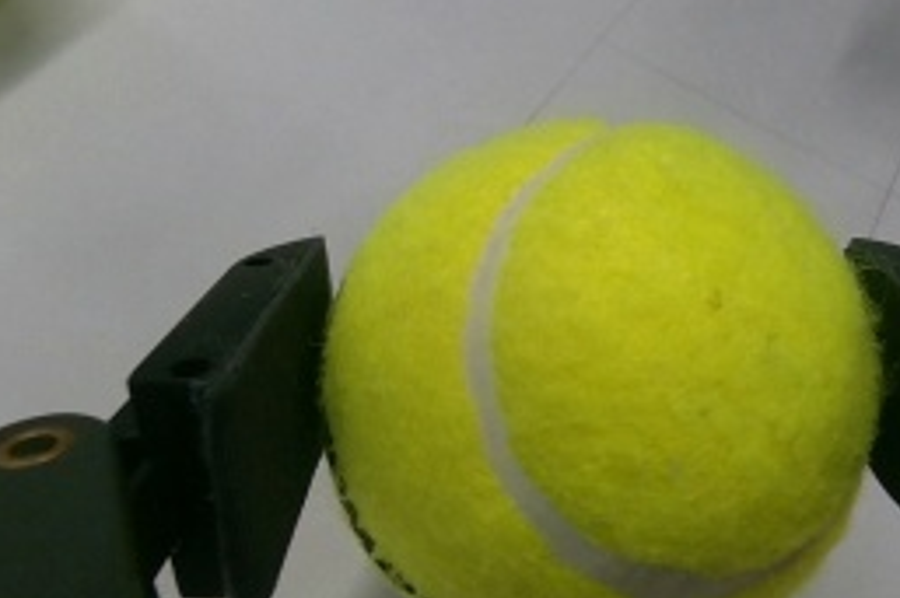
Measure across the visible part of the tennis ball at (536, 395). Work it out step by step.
True span ~ 5.4 cm
Edge pixels: (323, 395), (877, 395)
Span in pixels = 877 - 323 = 554 px
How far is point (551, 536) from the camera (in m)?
0.062
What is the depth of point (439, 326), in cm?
6.4
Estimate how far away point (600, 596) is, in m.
0.064
